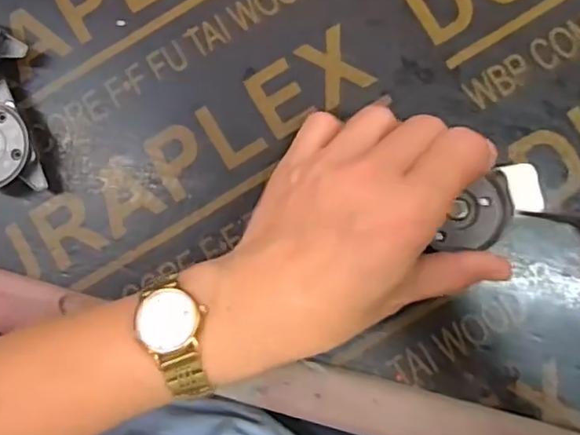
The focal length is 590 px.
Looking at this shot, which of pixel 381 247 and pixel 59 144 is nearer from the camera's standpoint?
pixel 381 247

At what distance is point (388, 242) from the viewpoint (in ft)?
0.802

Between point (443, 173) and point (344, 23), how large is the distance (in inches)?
4.29

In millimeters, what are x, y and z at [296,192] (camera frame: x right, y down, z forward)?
(1, -11, 262)

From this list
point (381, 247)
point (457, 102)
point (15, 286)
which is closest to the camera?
point (381, 247)

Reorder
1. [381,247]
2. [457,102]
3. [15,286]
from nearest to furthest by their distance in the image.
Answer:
[381,247], [15,286], [457,102]

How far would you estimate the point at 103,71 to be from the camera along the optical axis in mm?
296

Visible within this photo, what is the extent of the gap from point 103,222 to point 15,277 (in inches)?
2.12

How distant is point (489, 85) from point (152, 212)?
184 millimetres

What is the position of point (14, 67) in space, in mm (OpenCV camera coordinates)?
(-146, -80, 287)

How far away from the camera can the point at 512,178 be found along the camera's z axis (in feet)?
1.025

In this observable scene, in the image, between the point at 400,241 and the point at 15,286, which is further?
the point at 15,286

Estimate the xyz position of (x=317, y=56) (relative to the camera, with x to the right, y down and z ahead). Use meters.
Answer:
(0.013, -0.085, 0.313)

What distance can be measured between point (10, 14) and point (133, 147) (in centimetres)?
10.0

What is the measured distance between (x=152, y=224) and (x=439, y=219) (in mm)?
139

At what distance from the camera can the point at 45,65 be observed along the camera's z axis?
0.295 meters

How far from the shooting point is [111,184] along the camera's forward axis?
29.7cm

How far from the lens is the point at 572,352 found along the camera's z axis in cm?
32.7

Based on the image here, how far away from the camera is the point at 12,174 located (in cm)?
26.5

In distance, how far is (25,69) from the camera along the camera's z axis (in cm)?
29.0

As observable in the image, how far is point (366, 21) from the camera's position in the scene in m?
0.315

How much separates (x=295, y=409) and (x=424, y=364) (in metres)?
0.069

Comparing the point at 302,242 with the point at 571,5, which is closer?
the point at 302,242
